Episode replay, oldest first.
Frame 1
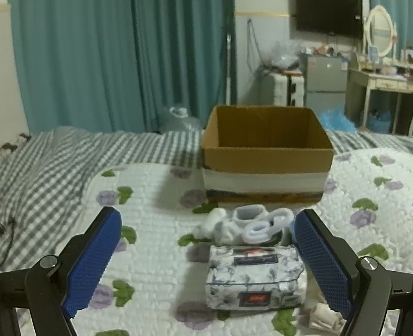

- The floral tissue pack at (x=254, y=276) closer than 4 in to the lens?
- no
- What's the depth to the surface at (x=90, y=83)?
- ~49.2 in
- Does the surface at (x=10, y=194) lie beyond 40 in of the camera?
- no
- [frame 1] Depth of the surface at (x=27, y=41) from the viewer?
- ~26.7 in
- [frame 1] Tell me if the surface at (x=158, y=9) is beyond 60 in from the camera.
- yes
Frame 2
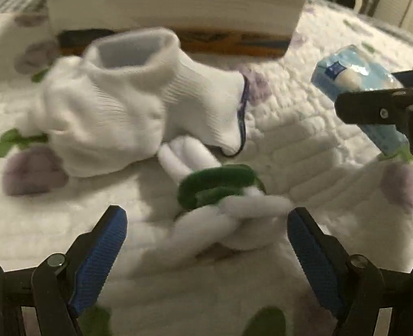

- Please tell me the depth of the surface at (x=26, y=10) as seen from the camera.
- ~7.1 in
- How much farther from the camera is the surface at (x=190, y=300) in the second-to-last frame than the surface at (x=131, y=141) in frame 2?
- 7.0 in
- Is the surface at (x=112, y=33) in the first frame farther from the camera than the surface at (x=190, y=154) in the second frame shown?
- yes
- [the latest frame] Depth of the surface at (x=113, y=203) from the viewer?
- ~4.8 in
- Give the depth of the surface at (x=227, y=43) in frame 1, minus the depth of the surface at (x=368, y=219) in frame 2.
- 74.0 in
